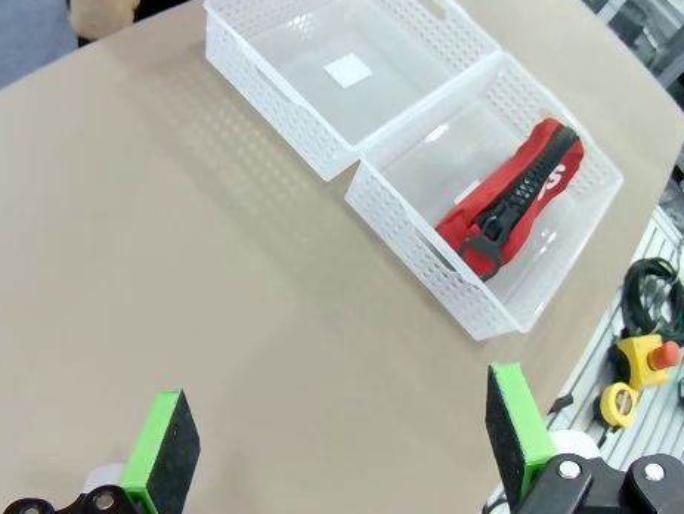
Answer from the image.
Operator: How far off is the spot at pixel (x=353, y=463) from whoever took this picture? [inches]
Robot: 16.6
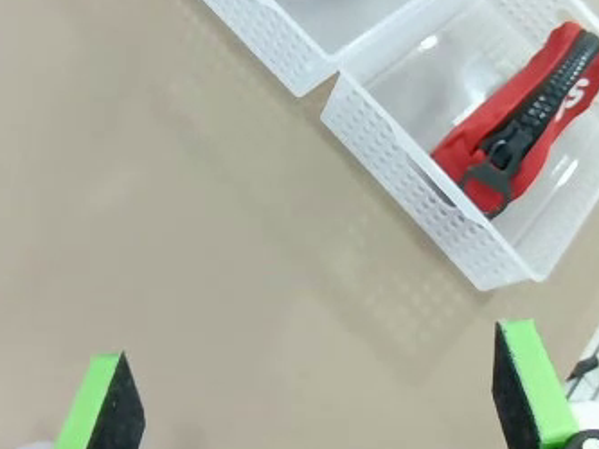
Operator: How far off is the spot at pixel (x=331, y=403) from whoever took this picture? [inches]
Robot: 17.3
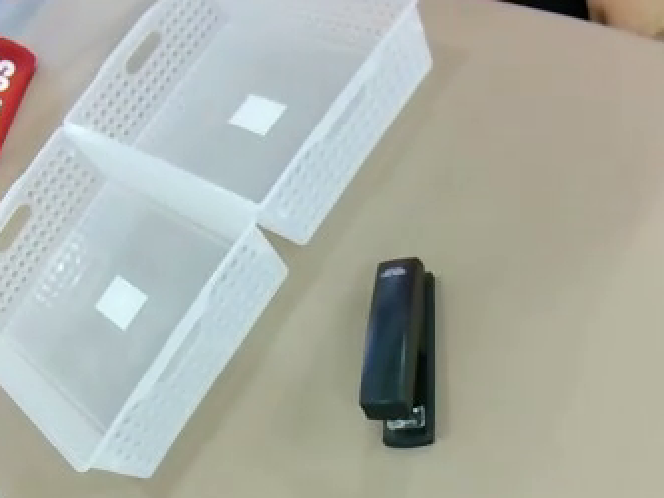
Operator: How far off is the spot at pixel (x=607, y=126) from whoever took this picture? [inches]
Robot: 19.4
